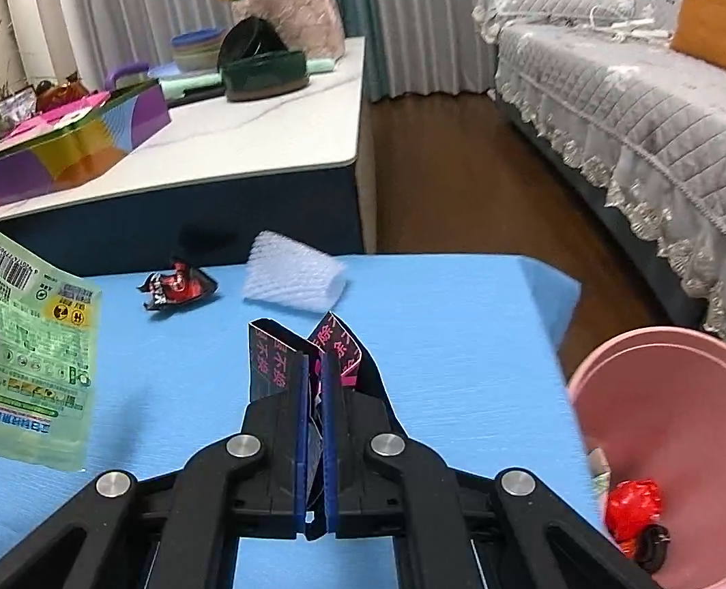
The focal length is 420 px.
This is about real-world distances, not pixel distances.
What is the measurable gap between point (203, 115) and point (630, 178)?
76.6 centimetres

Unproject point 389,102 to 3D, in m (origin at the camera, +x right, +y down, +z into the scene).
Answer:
(0.152, -0.965, 1.967)

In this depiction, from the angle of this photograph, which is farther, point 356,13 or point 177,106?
point 356,13

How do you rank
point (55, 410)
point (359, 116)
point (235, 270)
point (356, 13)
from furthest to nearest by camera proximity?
point (356, 13) > point (359, 116) > point (235, 270) > point (55, 410)

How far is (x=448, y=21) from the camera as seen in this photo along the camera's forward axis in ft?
5.687

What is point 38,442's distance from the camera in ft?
0.543

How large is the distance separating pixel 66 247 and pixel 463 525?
1.624 ft

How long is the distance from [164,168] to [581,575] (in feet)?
1.464

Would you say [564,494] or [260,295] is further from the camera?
[260,295]

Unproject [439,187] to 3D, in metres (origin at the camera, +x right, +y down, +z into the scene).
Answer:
(0.226, -0.307, 1.185)

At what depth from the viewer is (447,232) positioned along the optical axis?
39.39 inches

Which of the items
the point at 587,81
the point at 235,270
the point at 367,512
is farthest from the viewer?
the point at 587,81

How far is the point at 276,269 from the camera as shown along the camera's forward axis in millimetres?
347

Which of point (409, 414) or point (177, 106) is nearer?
point (409, 414)

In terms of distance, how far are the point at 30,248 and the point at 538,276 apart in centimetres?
59.2

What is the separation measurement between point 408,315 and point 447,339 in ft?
0.130

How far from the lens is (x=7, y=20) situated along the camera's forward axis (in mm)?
1153

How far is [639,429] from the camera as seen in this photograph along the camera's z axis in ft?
1.222

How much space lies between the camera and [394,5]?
1.699 meters

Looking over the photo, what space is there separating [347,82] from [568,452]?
58.6 centimetres

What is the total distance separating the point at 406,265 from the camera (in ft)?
1.246

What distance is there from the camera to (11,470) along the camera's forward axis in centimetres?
21.9

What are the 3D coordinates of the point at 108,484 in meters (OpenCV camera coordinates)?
(-0.046, 0.037, 0.062)
